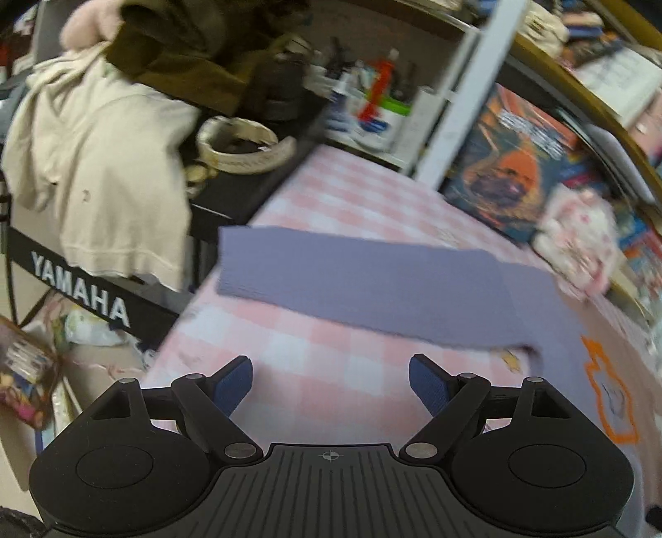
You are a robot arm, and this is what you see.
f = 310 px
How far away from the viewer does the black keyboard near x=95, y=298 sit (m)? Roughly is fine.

0.56 m

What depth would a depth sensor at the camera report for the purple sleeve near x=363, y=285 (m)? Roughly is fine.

0.25 m

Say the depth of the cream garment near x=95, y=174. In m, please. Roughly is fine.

0.21 m

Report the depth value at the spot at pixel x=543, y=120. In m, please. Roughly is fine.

0.37 m

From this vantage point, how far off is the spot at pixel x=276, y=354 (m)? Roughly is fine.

0.18 m

